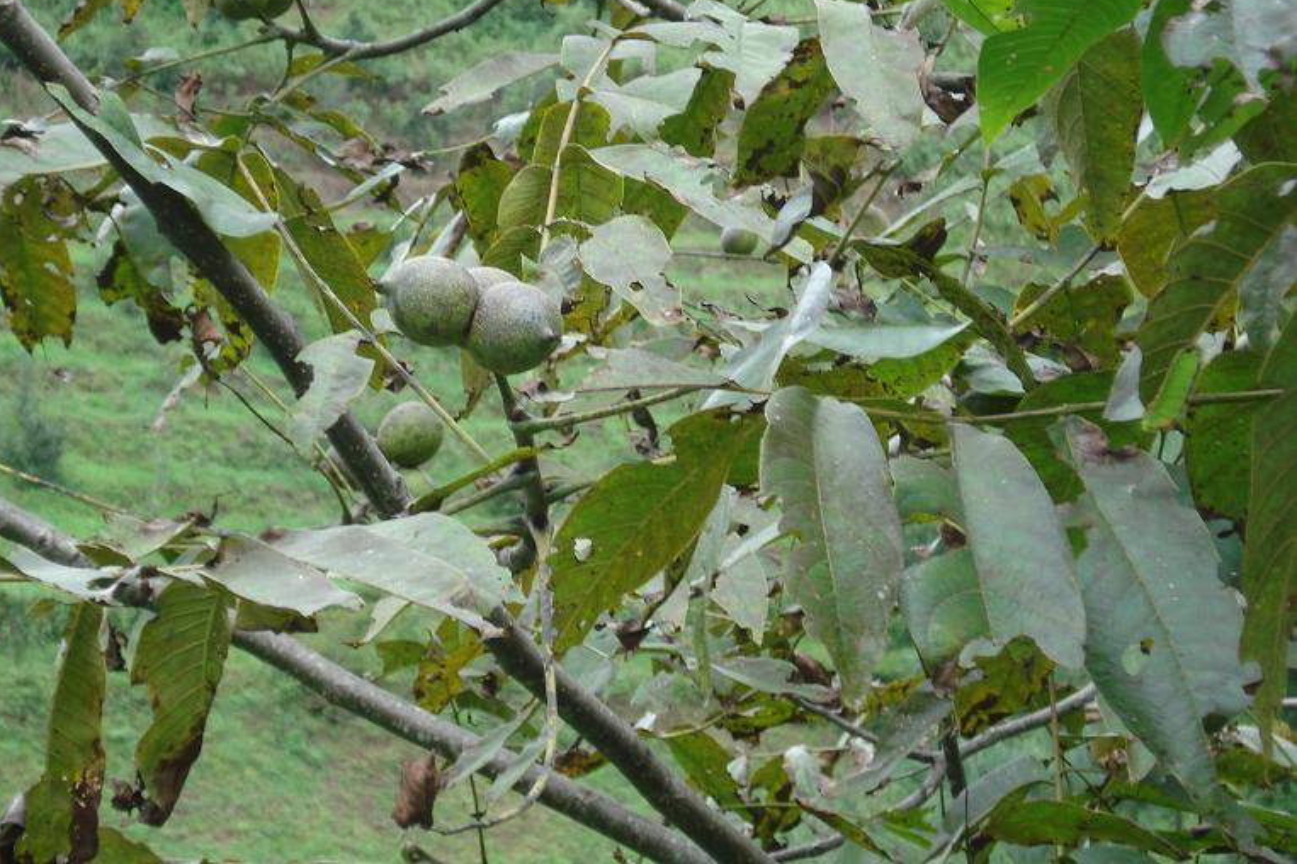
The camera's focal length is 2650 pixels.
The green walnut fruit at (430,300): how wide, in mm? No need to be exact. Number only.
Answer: 41
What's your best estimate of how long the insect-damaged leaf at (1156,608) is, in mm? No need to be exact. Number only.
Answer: 161
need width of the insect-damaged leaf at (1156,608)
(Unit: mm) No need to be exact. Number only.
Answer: 62
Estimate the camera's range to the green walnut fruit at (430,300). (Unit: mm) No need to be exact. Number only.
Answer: 1245
